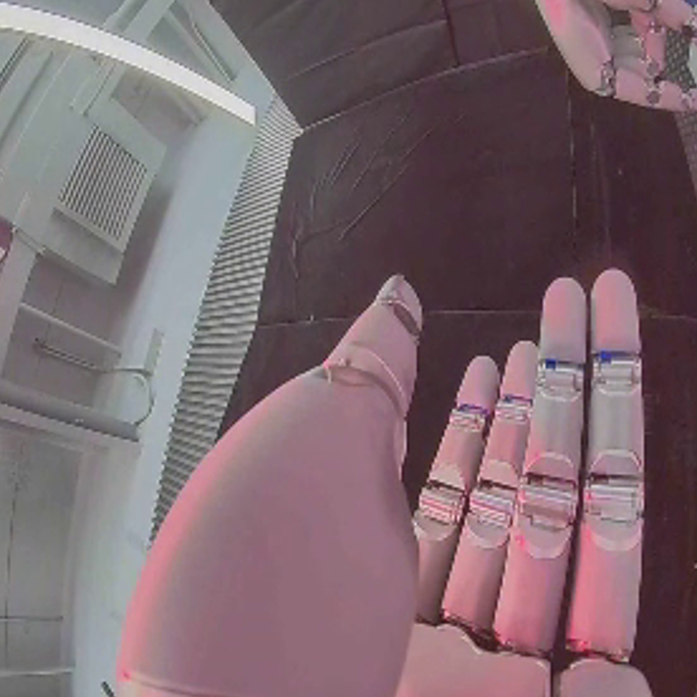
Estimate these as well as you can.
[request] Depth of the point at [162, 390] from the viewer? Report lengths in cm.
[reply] ~160.2 centimeters
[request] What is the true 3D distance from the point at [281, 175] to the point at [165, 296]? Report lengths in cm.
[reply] ~91.5 centimeters
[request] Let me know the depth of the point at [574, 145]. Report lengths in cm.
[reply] ~74.4 centimeters
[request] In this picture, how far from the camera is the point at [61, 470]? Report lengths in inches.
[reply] ~66.3 inches
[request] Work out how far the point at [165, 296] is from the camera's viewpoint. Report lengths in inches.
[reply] ~71.5 inches
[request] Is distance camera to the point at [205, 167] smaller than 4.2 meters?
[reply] yes
